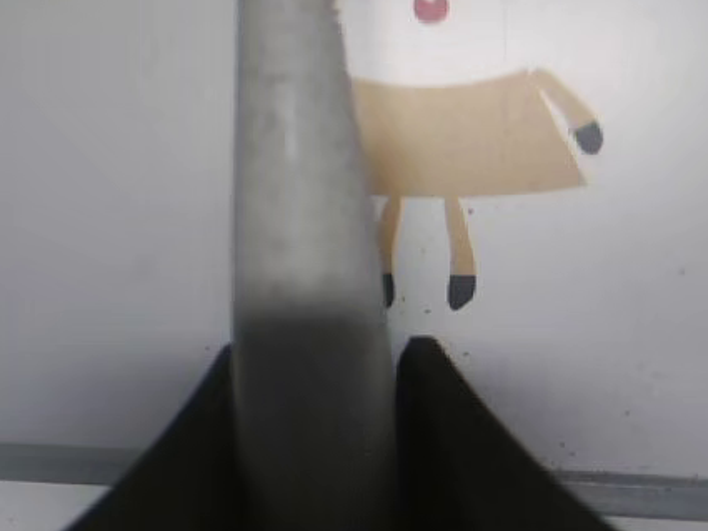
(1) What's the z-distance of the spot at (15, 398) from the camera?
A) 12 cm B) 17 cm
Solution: B
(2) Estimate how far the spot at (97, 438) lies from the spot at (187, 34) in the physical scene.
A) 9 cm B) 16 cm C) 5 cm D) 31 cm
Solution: A
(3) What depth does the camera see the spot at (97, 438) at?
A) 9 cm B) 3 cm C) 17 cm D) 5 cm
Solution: C
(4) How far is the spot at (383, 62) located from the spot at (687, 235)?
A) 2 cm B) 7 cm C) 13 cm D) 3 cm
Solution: B
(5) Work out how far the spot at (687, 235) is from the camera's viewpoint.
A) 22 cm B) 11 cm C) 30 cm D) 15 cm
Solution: D
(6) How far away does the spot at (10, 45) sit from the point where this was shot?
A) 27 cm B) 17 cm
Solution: B
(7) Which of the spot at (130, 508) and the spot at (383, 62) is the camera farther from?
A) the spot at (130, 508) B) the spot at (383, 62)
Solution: B
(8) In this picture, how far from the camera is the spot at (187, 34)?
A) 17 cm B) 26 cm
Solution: A
